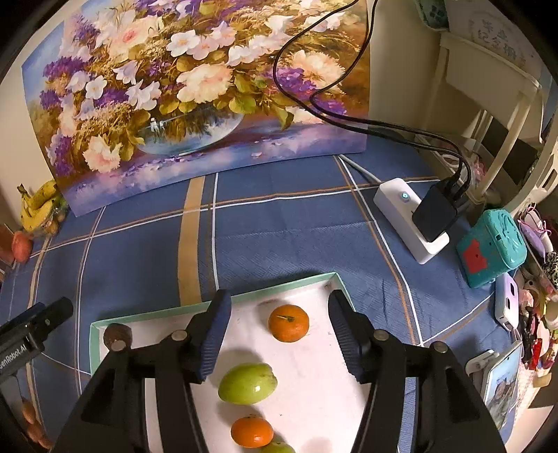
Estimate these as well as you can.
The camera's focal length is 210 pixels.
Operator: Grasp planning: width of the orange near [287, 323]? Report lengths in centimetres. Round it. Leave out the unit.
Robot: 4
